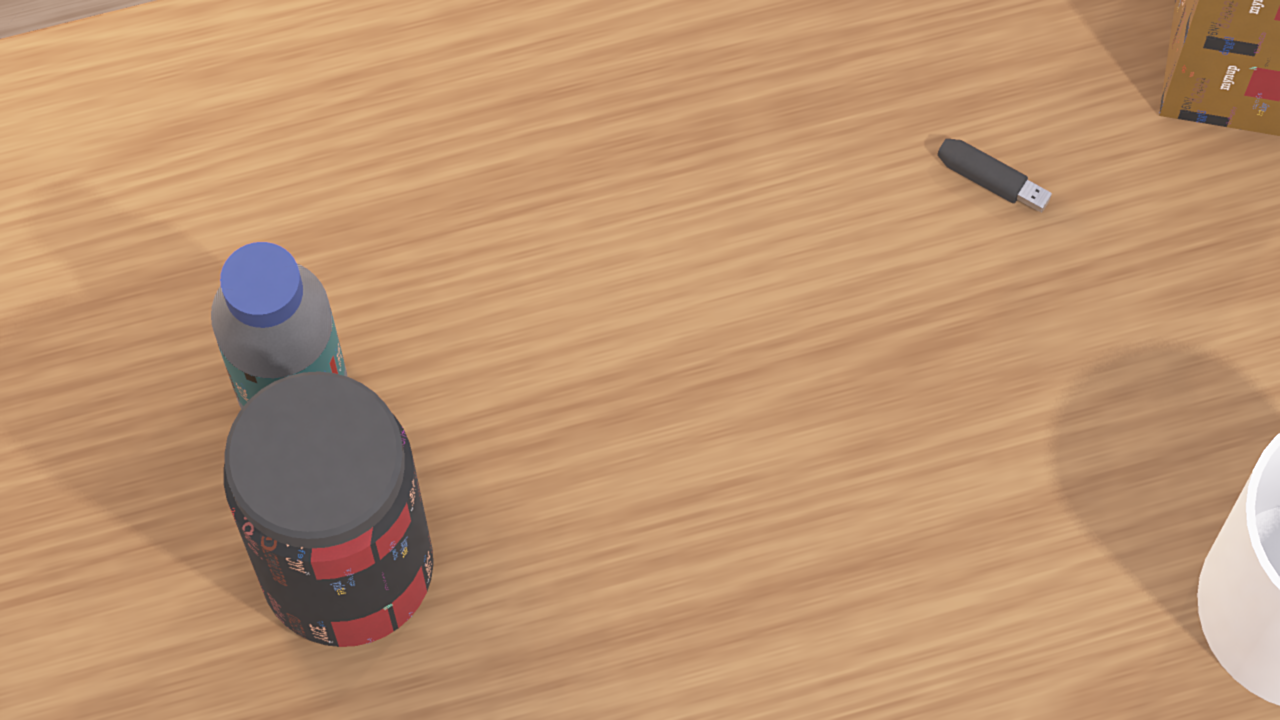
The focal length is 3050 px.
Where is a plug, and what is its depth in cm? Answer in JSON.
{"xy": [992, 174], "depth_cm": 127.7}
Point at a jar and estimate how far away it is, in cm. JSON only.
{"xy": [329, 508], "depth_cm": 109.4}
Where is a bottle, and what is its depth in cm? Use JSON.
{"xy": [272, 320], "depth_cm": 115.5}
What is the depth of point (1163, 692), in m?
1.206
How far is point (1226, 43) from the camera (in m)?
1.232
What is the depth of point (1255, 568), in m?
1.121
